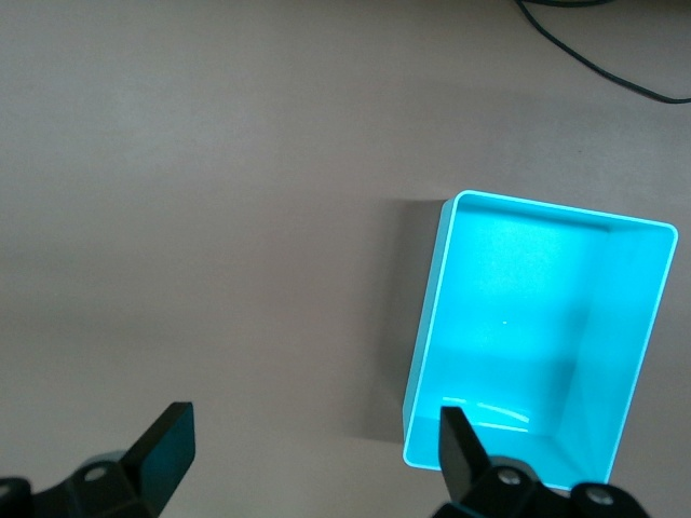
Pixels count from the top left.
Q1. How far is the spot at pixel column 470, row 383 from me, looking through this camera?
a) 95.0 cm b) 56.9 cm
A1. b

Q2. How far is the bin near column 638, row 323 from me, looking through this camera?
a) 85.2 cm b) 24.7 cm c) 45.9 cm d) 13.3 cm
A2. c

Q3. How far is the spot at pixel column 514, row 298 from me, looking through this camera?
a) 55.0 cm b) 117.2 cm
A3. a

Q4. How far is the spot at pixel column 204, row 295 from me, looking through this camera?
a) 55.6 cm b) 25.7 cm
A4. a

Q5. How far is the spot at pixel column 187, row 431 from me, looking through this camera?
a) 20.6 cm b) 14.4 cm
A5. b

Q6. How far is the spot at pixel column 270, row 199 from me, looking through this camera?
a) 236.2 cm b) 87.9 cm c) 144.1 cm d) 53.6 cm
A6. d

